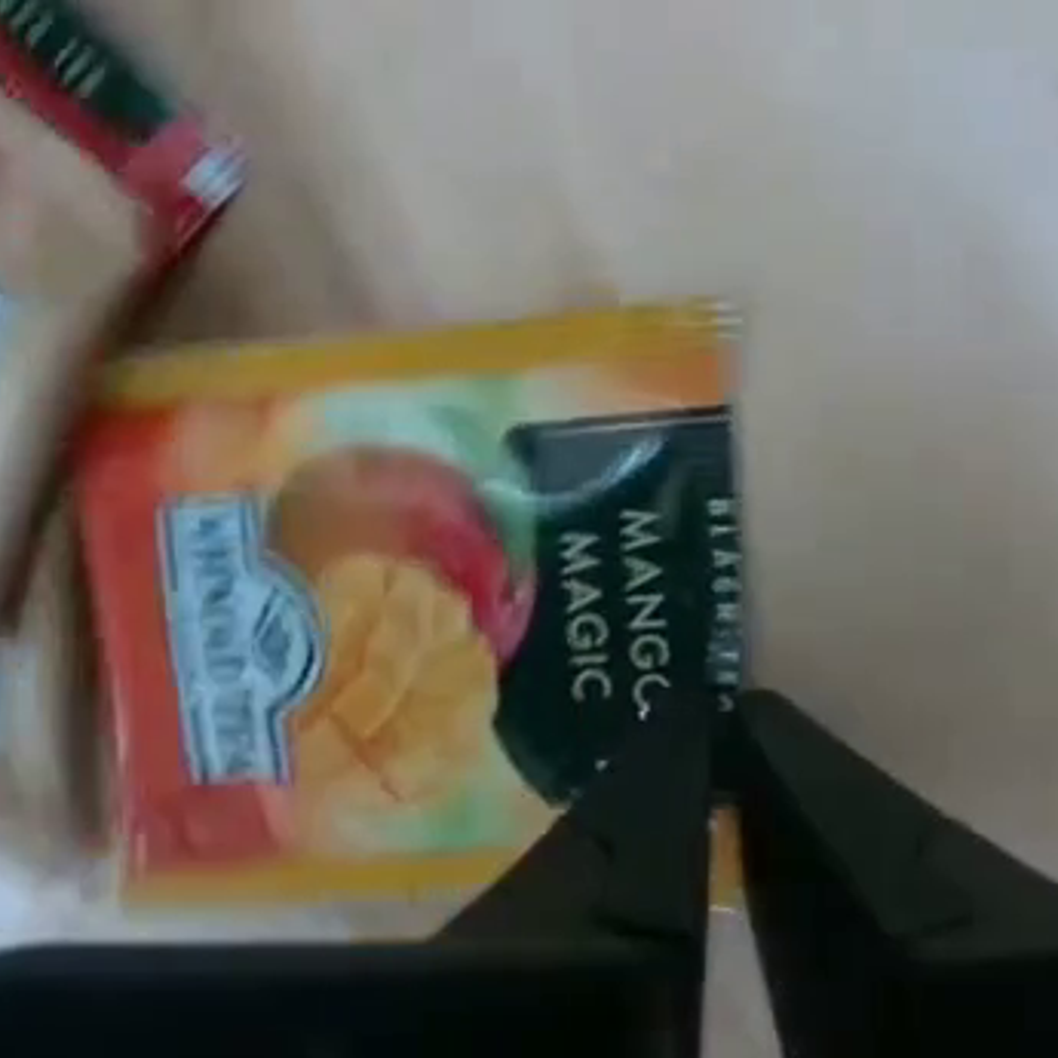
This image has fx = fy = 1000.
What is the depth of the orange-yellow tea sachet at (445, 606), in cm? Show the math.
Physical span ≈ 6.8 cm
Edges: (103, 639), (741, 579)
Span in pixels = sqrt((741 - 103)^2 + (639 - 579)^2) = 641 px
Depth = focal length * physical span / span in pixels = 1000 * 6.8 / 641 = 10.6 cm
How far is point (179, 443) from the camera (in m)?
0.104
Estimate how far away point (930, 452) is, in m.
0.091
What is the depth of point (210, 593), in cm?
10.4
